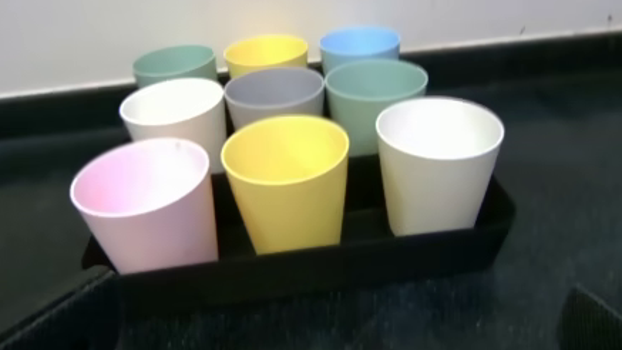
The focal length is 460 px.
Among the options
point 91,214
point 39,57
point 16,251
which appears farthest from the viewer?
point 39,57

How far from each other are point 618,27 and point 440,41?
8.21 inches

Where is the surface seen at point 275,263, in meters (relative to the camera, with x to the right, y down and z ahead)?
(-0.020, 0.051, 0.269)

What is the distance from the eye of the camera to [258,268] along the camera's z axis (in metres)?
0.269

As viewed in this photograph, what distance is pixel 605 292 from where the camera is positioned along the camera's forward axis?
277mm

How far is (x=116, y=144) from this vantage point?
1.561 feet

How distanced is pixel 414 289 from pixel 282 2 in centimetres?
32.2

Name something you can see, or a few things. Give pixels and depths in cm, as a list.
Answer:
- black tray (296,271): 27.4 cm

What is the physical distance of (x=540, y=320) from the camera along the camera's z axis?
0.865 feet

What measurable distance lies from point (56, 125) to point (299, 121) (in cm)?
33.7

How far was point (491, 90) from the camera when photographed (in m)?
0.518

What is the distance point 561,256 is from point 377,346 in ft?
0.465

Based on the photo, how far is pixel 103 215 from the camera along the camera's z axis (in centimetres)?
23.6

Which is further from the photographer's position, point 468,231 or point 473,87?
point 473,87

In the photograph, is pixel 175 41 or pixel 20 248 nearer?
pixel 20 248

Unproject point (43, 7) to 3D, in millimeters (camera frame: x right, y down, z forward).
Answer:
(-268, -168, 458)

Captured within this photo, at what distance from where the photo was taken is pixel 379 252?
0.893 ft

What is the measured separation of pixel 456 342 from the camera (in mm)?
257
